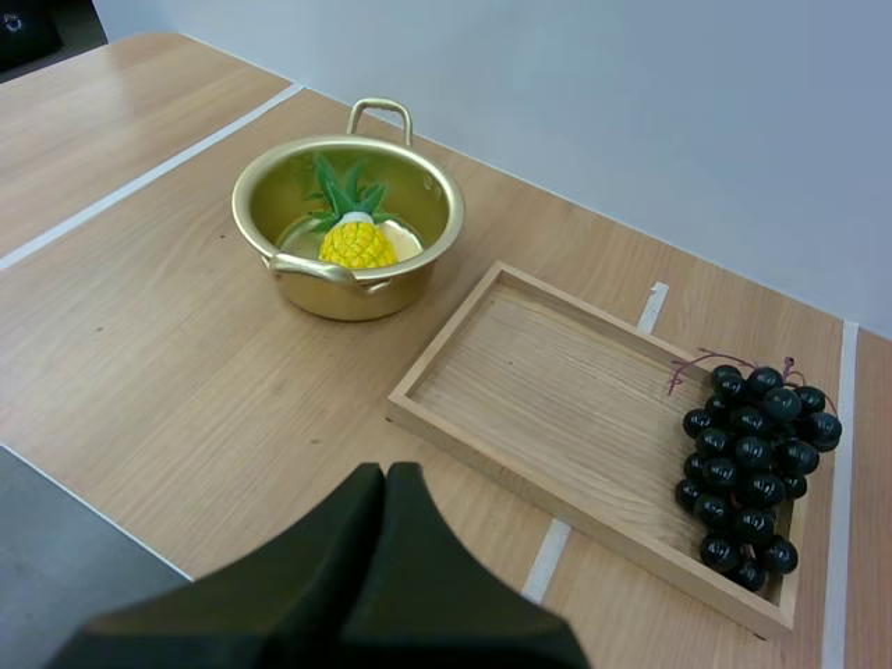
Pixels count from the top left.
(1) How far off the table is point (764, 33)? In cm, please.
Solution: About 18.9 cm.
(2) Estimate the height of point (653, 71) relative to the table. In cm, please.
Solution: About 14.0 cm.
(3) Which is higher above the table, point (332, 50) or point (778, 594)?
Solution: Point (332, 50).
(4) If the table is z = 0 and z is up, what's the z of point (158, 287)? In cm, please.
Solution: About 0.0 cm.
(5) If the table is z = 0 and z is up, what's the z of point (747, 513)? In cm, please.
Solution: About 4.8 cm.
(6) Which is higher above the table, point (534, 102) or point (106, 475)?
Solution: Point (534, 102).
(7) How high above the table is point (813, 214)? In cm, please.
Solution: About 8.0 cm.
